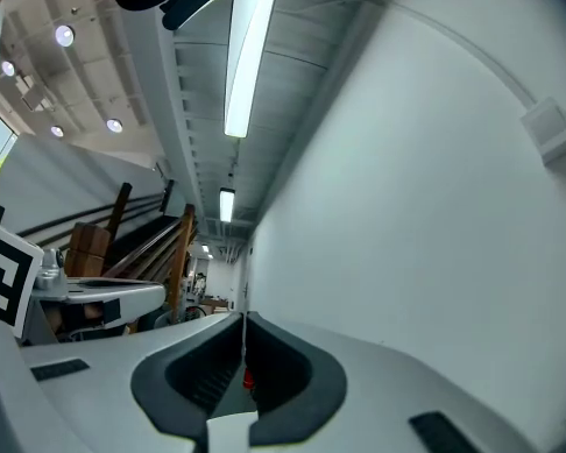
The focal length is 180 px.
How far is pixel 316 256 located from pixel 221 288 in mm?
4006

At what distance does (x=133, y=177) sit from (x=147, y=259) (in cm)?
253.2

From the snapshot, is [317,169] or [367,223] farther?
[317,169]

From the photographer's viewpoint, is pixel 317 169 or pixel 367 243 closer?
pixel 367 243

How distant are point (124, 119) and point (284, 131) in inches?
197.01

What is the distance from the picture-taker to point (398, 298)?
1.487 ft

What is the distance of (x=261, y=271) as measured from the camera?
2307 millimetres

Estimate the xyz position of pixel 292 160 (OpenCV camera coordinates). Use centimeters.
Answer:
(10.6, -63.3, 164.1)

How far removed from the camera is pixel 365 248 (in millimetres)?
633

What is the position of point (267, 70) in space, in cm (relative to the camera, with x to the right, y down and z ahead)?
(-6.6, -115.0, 104.9)

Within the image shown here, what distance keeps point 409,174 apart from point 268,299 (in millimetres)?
1669

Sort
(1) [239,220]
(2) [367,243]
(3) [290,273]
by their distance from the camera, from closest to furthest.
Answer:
1. (2) [367,243]
2. (3) [290,273]
3. (1) [239,220]

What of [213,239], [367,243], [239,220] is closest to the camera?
[367,243]

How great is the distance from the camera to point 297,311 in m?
1.074

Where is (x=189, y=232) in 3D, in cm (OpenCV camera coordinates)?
(-152.2, 9.6, 259.9)

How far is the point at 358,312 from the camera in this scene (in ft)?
1.949

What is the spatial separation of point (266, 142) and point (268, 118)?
1.031 ft

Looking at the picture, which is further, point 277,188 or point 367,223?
point 277,188

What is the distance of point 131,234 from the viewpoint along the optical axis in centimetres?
277.2

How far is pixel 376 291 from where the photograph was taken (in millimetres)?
538

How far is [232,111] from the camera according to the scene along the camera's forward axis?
104.2 centimetres

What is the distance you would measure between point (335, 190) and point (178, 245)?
2426 mm

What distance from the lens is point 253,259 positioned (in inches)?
122.27
